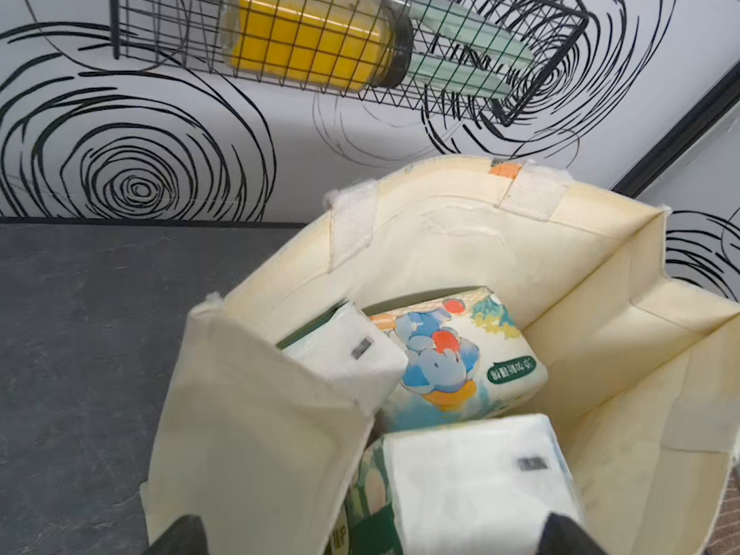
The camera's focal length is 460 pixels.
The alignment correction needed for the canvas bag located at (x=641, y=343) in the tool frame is 18.7 centimeters right and 9.8 centimeters down.
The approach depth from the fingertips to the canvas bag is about 20.4 centimeters.
